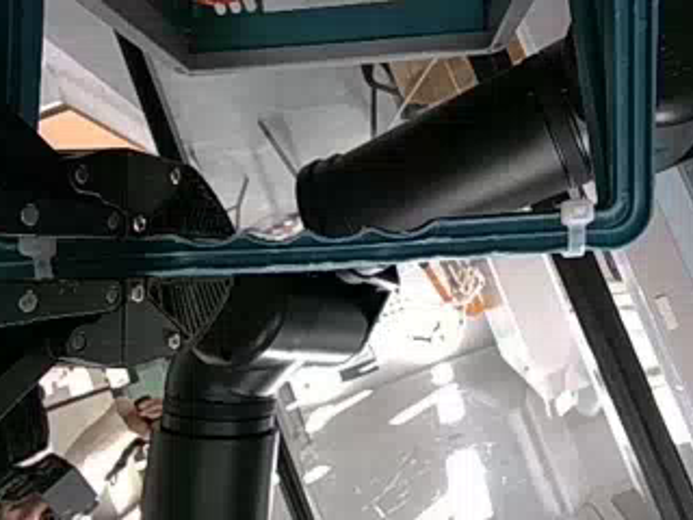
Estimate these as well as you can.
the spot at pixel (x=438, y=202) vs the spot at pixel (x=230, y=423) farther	The spot at pixel (x=230, y=423).
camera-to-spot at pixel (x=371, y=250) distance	5.0 inches.
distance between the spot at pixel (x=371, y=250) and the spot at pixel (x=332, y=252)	0.4 inches.
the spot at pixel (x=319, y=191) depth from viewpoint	10.5 inches.
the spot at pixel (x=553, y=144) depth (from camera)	8.6 inches.
